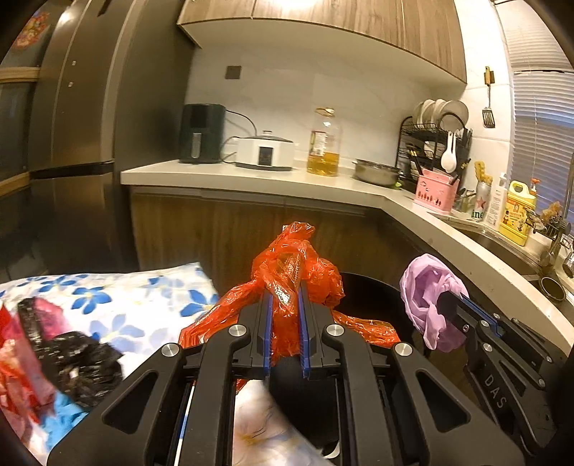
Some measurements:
Comparing the crumpled red plastic bag at 287,283 and the floral cloth at 118,305, the smaller distance from the camera belongs to the crumpled red plastic bag.
Comparing how far the spot at pixel 375,298 and the spot at pixel 314,83 are from the camera, the farther is the spot at pixel 314,83.
Between the spot at pixel 317,324 and the spot at pixel 323,172, the lens is nearest to the spot at pixel 317,324.
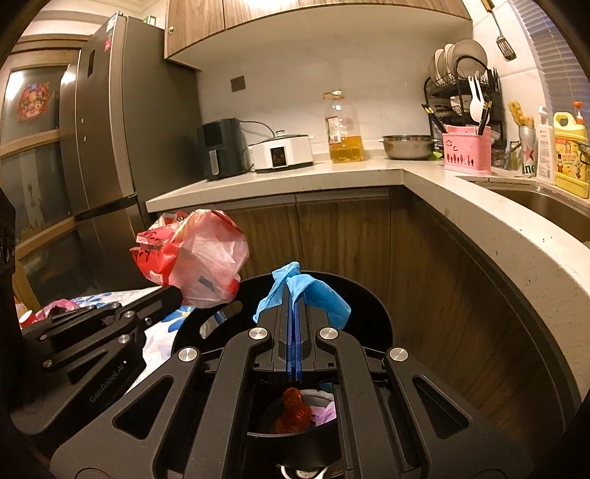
Comparing the spot at pixel 309,195 and the spot at pixel 236,181, the smaller distance from the camera belongs to the spot at pixel 309,195.
Comparing how far the spot at pixel 407,151 and the crumpled blue plastic glove at 306,291 are from the camera, the farther is the spot at pixel 407,151.
Between the spot at pixel 378,381 and the spot at pixel 302,191, the lens is nearest to the spot at pixel 378,381.
